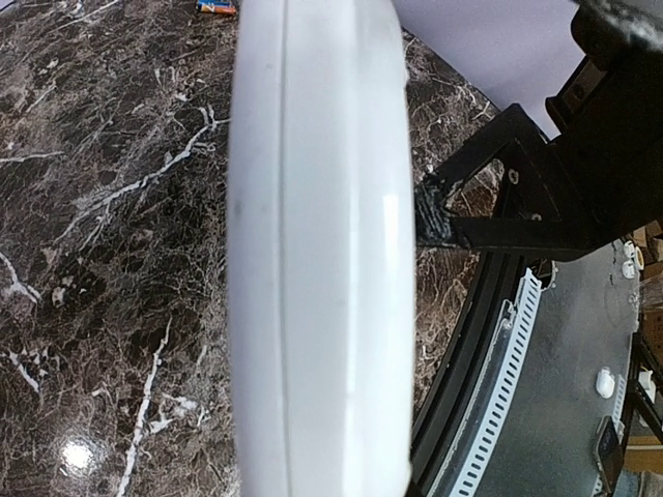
the spot at (x=514, y=429) to the spot at (x=20, y=209) straight line (cm) = 57.5
camera-to-spot at (x=514, y=429) distance (cm) = 35.5
Distance (the spot at (x=482, y=230), the spot at (x=499, y=442)) (cm) = 36.7
depth difference (the spot at (x=600, y=284) farther than the spot at (x=482, y=230)) (cm) = 42.1
the spot at (x=610, y=233) ↔ the spot at (x=93, y=464) distance (cm) = 34.8
distance from camera to the spot at (x=20, y=209) (cm) = 23.0
the spot at (x=499, y=442) depth (cm) = 34.2
closer: the spot at (x=610, y=233) or the spot at (x=93, y=464) = spot at (x=610, y=233)
